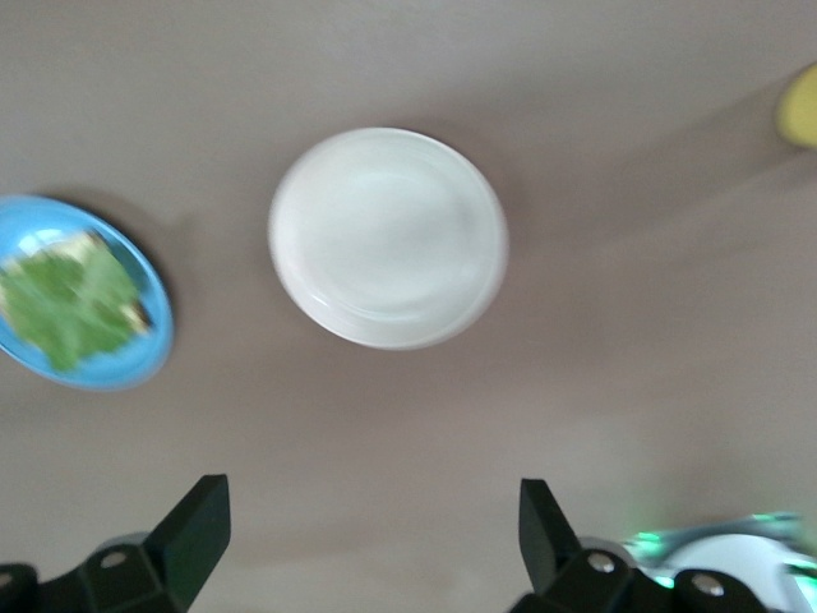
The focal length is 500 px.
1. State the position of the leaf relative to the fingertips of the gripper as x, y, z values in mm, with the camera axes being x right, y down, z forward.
(-318, -65, 303)
